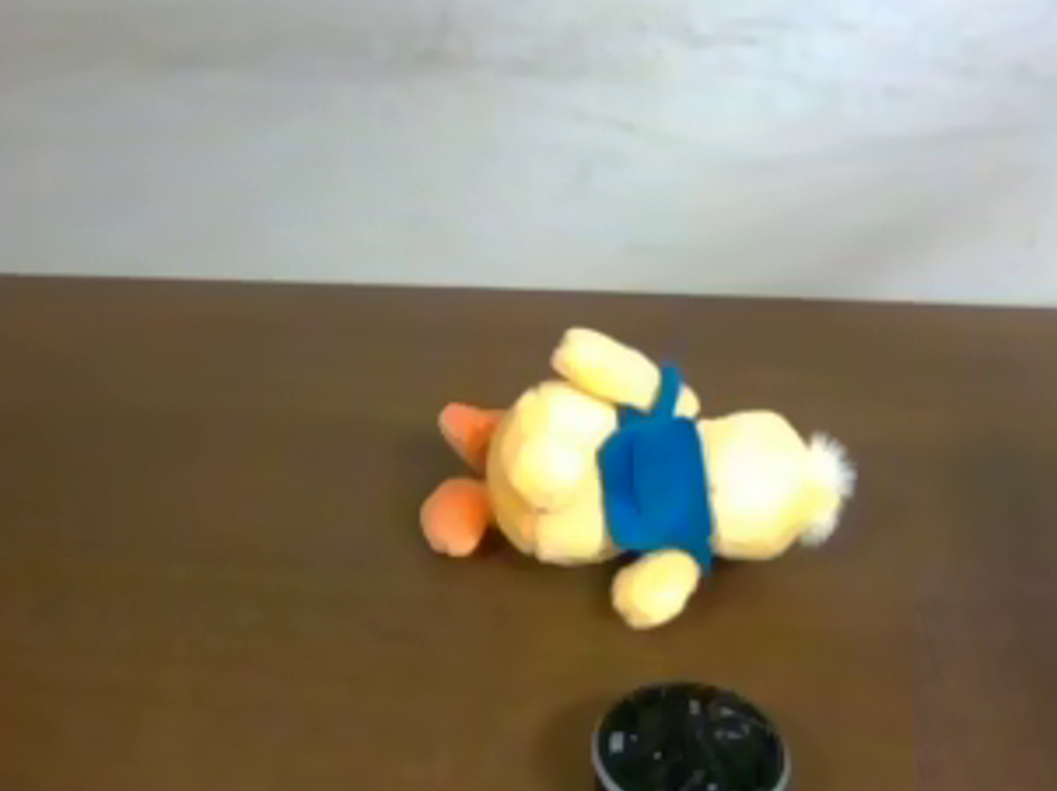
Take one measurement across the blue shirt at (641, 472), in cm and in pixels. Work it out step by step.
Actual span ~ 3.4 cm
Edges: (600, 479), (704, 464)
Span in the image = sqrt((704 - 600)**2 + (479 - 464)**2) = 105 px
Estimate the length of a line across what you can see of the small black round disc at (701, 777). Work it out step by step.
Actual span ~ 5.0 cm
Edges: (596, 777), (789, 777)
Span in the image = 789 - 596 = 193 px
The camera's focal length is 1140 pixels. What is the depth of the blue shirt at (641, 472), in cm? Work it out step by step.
Distance from the camera = focal length * actual span / span in the image = 1140 * 3.4 / 105 = 36.9 cm
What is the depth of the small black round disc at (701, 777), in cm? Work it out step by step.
Distance from the camera = focal length * actual span / span in the image = 1140 * 5.0 / 193 = 29.5 cm
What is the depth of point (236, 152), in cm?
60.2
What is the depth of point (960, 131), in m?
0.53
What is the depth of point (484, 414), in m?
0.43
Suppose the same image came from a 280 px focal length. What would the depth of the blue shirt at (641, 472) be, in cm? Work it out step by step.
Distance from the camera = focal length * actual span / span in the image = 280 * 3.4 / 105 = 9.1 cm
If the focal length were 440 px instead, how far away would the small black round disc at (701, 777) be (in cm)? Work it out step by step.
Distance from the camera = focal length * actual span / span in the image = 440 * 5.0 / 193 = 11.4 cm
